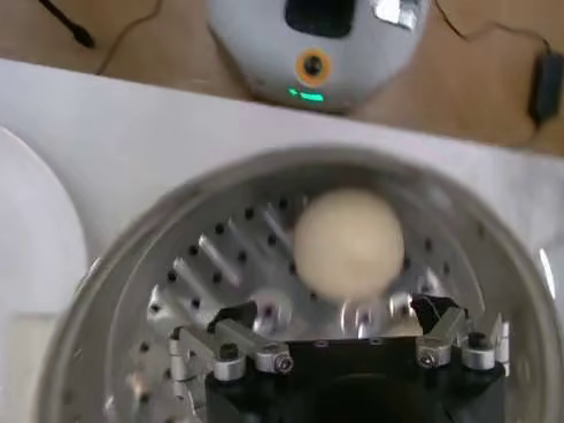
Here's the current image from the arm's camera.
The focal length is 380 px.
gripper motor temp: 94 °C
Q1. How far is the baozi at (347, 243) from me, looking through this camera? In cm, please. Leave out the unit.
A1. 23.1

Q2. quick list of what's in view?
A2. metal steamer, white bun, gripper, grey device, cables

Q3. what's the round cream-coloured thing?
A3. a bun, looks like a baozi

Q4. Point (426, 114) is how far from the camera? In cm, please. Leave out the unit.
A4. 118.2

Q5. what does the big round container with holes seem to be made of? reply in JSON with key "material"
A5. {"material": "metal"}

Q6. Tell me the distance between the camera and the point at (198, 287). In cm, please. Leave out the unit.
A6. 26.8

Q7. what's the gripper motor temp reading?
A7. The gripper motor temp reads 94 °C.

